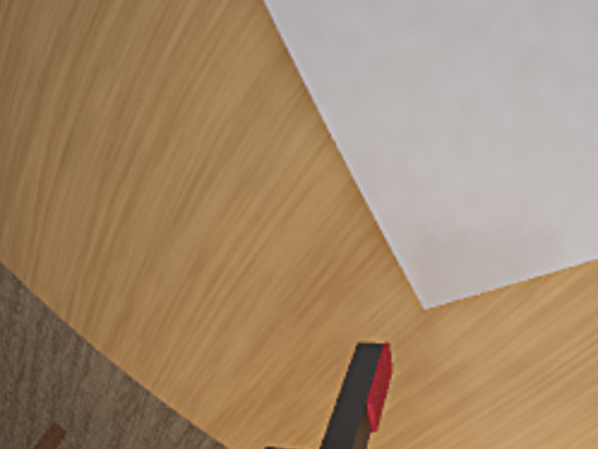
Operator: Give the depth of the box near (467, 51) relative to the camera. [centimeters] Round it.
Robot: 20
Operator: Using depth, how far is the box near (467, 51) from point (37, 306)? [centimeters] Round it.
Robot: 200
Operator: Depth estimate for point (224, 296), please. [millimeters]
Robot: 393
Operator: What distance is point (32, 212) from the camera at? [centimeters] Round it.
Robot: 44
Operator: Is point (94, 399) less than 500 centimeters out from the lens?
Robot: yes
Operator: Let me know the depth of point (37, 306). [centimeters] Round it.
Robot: 187
